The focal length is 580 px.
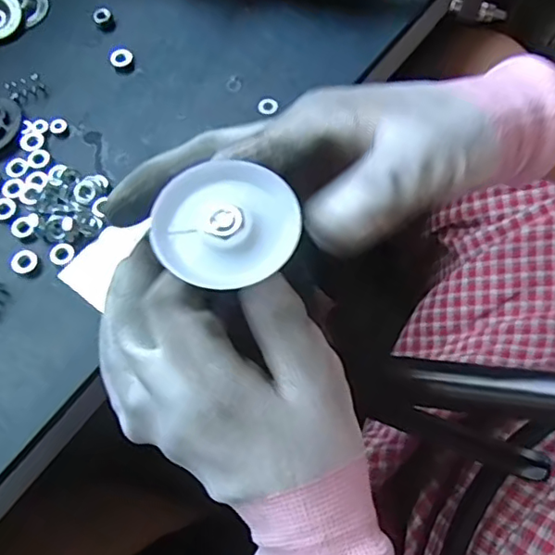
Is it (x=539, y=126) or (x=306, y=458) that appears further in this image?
(x=539, y=126)

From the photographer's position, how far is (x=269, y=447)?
209mm

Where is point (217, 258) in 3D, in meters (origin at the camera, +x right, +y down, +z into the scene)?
(-0.020, -0.006, 0.194)

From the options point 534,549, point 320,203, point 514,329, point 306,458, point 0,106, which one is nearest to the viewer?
point 320,203

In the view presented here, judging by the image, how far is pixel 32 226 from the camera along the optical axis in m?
0.32

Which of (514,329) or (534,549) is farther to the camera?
(514,329)

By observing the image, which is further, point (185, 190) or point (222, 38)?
point (222, 38)

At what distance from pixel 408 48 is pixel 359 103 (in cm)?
20.9

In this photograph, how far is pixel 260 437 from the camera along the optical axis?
0.21 m

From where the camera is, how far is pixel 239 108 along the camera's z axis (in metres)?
0.36

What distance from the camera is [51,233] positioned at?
12.78 inches

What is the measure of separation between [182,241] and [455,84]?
13.1 centimetres

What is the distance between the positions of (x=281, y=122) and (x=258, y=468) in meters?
0.13

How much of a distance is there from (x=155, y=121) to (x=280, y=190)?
7.47 inches

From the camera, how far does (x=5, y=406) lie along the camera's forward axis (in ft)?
0.95

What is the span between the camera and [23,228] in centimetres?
32.7

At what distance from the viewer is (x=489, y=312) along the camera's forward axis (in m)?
0.43

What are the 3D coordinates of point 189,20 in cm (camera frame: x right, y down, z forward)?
(-6.0, -17.4, 39.6)

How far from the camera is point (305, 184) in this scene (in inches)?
8.34

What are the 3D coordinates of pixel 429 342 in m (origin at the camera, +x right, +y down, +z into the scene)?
(0.115, 0.049, 0.444)

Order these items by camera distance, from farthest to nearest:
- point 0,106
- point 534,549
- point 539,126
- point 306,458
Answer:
1. point 0,106
2. point 534,549
3. point 539,126
4. point 306,458

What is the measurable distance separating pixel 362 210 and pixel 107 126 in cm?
23.0

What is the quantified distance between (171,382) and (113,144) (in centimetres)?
19.8
